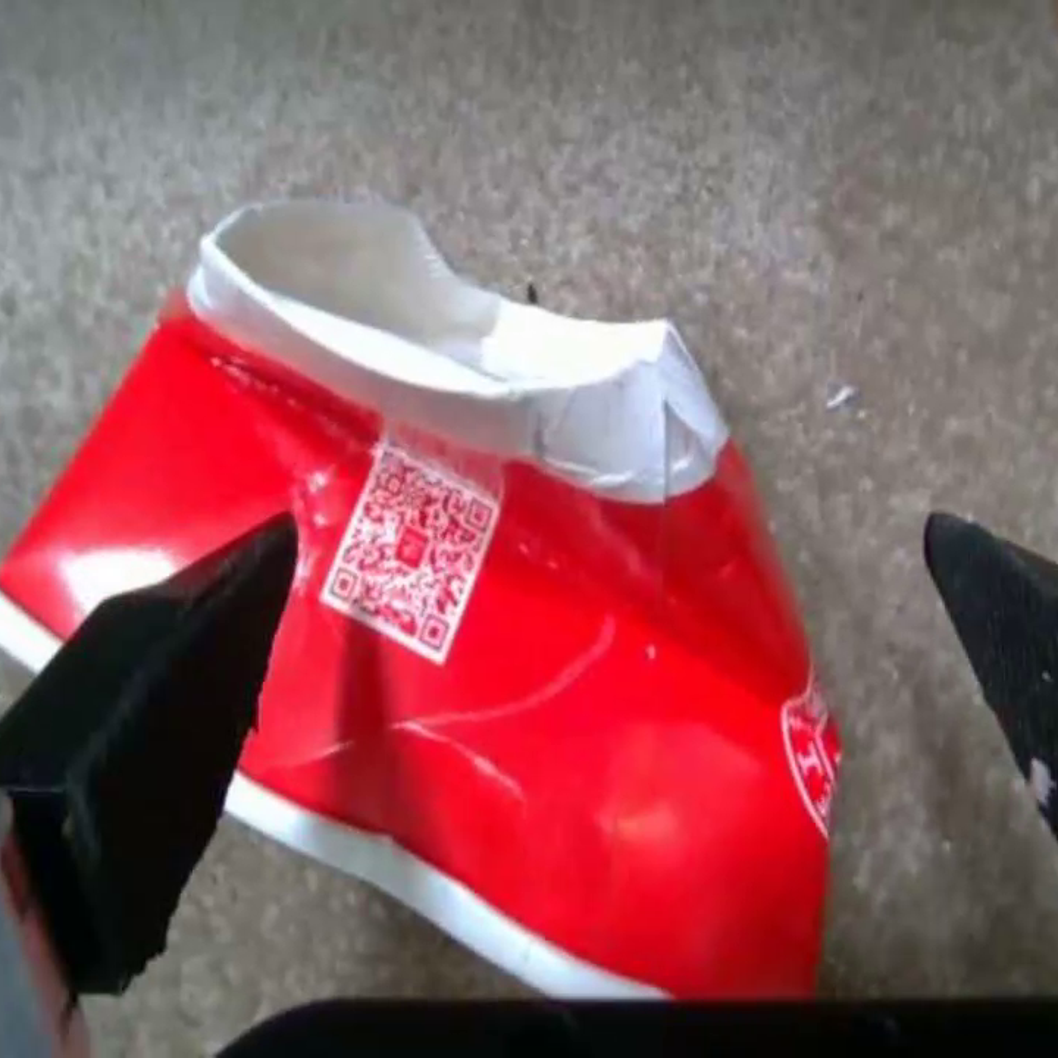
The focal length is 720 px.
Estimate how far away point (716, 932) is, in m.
0.12
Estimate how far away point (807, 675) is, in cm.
13.1
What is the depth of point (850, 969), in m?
0.13
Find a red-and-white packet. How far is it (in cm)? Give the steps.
Position in the image: (547, 722)
Endpoints: (122, 382), (833, 786)
Apparent span = sqrt((833 - 122)^2 + (786 - 382)^2) = 818 px
Physical span: about 14.9 cm
Depth = focal length * physical span / apparent span = 720 * 14.9 / 818 = 13.1 cm
